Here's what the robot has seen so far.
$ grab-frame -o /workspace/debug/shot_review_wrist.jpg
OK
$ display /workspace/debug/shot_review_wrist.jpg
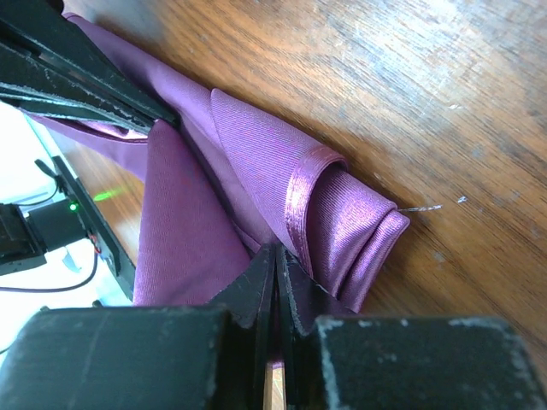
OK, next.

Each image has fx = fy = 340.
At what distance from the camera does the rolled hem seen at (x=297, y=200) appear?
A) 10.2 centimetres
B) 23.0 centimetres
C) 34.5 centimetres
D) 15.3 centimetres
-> A
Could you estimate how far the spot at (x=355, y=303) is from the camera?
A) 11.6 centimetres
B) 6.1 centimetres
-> A
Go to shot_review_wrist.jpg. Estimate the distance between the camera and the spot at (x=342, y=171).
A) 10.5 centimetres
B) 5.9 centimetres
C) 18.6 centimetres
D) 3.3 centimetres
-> A
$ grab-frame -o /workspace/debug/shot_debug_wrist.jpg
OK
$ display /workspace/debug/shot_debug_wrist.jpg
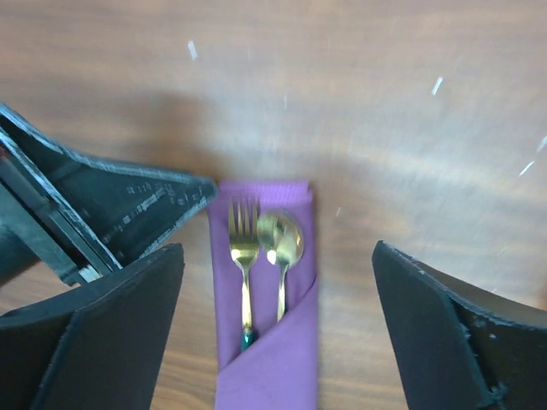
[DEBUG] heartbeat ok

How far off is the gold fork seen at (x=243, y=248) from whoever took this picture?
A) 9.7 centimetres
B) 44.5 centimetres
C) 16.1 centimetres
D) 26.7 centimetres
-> D
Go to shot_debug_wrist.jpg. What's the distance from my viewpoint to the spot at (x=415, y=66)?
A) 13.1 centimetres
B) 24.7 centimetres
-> B
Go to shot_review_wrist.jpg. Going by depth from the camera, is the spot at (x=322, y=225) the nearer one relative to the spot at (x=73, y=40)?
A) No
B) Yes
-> B
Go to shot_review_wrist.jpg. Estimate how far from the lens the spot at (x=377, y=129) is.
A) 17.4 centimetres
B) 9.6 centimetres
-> B
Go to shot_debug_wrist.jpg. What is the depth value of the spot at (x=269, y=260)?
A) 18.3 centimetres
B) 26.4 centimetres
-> B
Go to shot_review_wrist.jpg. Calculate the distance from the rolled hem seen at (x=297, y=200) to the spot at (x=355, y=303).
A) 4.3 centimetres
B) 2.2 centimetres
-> A
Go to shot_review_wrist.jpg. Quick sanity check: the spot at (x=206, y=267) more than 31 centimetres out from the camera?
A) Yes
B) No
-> B
